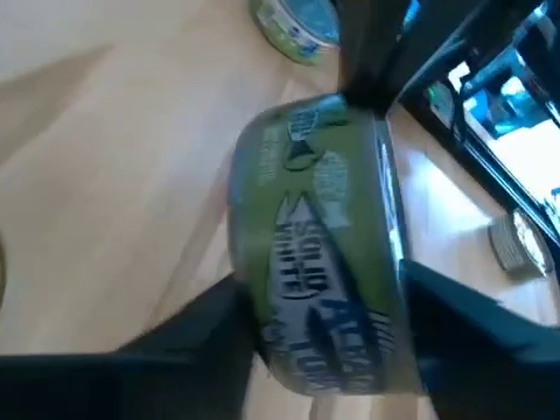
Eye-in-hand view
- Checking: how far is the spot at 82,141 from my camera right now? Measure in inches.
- I'd estimate 7.4 inches.
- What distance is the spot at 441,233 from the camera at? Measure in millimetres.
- Roughly 375 millimetres from the viewpoint.
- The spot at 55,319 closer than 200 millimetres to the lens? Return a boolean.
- true
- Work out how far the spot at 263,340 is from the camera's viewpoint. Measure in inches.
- The depth is 3.5 inches.
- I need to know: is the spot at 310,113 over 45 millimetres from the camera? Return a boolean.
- true
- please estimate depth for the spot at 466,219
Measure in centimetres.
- 42.7 centimetres, roughly.
